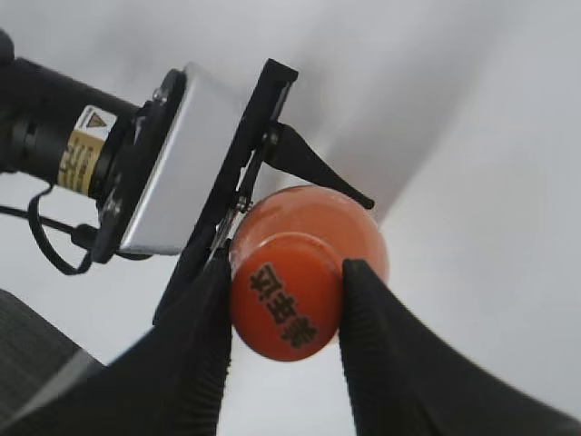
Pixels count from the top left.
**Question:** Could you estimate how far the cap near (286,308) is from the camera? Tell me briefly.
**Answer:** Depth: 10.6 cm.

